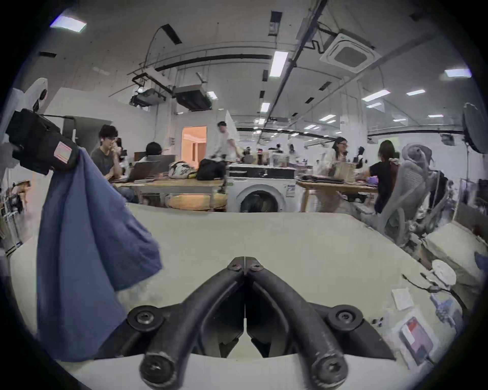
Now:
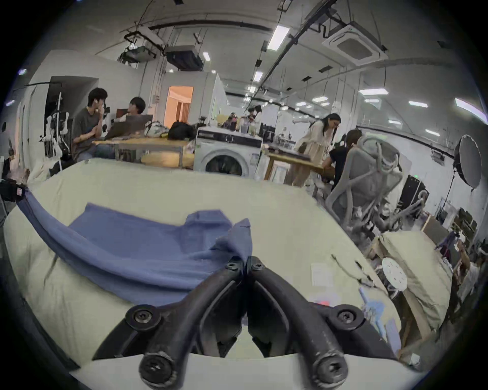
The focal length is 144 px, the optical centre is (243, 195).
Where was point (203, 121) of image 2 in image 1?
[223, 158]
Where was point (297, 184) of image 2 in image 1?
[329, 209]
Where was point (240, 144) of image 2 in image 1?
[273, 176]
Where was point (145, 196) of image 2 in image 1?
[187, 249]
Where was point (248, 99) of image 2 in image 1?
[258, 132]
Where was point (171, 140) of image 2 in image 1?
[201, 180]
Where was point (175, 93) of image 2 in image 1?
[189, 134]
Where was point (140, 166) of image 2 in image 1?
[170, 210]
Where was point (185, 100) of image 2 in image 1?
[199, 140]
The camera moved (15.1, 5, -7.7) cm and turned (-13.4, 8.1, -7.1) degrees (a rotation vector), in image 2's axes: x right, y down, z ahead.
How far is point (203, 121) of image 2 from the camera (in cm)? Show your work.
In image 1: (223, 158)
Lens distortion: too large to triangulate
Estimated depth: about 221.5 cm
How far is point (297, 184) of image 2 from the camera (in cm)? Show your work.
In image 1: (329, 209)
Lens distortion: too large to triangulate
Estimated depth: about 222.9 cm
